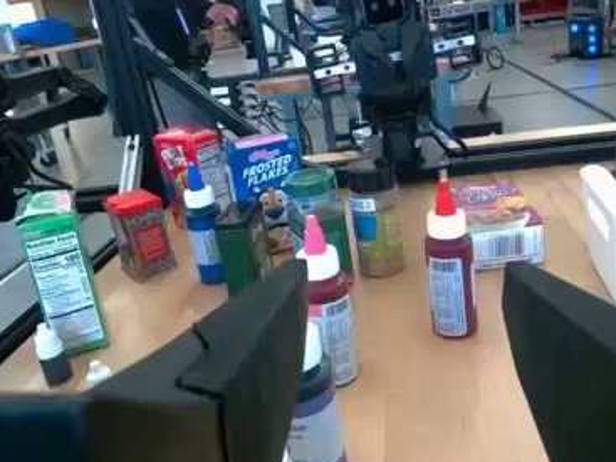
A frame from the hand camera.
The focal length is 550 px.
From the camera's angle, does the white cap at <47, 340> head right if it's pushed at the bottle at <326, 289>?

Yes.

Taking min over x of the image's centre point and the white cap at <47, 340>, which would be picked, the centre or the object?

The object.

